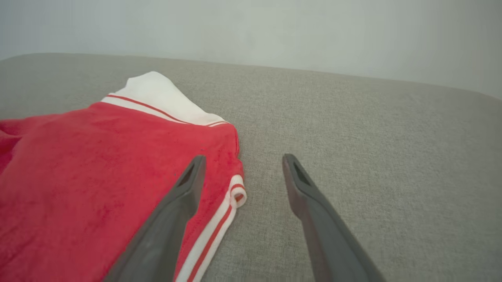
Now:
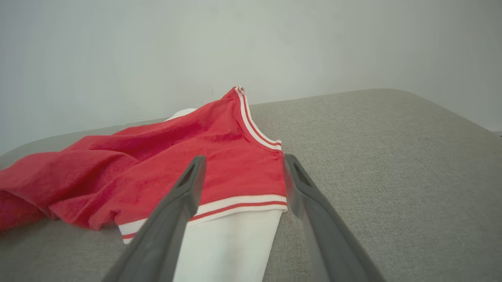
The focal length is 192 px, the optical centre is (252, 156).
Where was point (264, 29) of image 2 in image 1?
out of view
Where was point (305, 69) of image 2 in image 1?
[390, 34]
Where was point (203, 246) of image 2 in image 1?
out of view
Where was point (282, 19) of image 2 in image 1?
out of view
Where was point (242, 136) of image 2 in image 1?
moved
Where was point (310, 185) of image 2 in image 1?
on the gripper
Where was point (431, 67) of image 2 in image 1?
out of view
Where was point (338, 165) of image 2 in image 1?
[445, 256]
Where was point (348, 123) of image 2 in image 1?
[460, 162]
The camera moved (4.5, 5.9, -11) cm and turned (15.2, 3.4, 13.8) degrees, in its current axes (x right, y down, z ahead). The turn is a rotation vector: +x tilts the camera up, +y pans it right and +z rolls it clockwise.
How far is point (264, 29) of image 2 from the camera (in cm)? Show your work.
In image 1: out of view, so can't triangulate
Estimated depth ≈ 50.7 cm
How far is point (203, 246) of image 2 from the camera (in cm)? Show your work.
In image 1: out of view, so can't triangulate
Estimated depth ≈ 17.1 cm
